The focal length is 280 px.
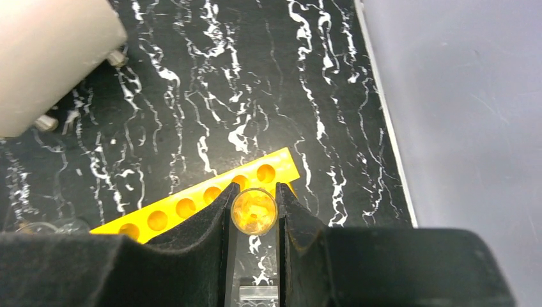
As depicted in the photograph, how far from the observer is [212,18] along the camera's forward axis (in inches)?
16.61

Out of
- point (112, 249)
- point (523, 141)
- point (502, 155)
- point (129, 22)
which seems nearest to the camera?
point (112, 249)

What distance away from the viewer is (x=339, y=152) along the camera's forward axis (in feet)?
1.400

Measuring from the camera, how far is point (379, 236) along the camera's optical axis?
0.111 feet

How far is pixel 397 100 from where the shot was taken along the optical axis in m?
0.442

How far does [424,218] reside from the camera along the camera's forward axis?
0.429m

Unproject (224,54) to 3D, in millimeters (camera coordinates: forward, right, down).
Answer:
(419, -71, -155)

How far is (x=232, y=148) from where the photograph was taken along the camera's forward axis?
1.329 feet

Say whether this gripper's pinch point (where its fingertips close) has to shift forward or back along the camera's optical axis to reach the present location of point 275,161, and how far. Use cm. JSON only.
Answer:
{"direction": "forward", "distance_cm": 16.8}

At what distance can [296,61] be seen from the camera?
17.06 inches

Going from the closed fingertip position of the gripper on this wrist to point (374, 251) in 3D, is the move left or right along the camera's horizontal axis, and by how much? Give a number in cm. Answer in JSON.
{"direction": "right", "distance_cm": 2.0}

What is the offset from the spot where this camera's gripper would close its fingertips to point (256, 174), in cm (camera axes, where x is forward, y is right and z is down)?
(16.4, -0.9, 0.3)

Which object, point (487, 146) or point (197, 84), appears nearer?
point (487, 146)

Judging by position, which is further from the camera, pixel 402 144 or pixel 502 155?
pixel 402 144

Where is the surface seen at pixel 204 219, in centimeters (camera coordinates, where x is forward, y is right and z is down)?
(9.2, -2.2, 2.1)

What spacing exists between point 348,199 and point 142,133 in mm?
316

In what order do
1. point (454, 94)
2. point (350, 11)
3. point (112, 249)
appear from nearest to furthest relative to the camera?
point (112, 249) → point (454, 94) → point (350, 11)

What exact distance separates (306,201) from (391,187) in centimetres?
13.9

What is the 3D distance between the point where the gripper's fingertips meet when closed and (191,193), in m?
0.174

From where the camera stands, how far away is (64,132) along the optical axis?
0.375m

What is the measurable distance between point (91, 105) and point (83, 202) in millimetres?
134

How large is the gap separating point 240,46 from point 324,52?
133 mm

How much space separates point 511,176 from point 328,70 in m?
0.272

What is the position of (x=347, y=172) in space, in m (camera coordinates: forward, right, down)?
(0.425, 0.116, 0.025)

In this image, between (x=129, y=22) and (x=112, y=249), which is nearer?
(x=112, y=249)

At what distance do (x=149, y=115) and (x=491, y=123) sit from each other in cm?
42.9

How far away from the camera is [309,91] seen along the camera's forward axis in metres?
0.431
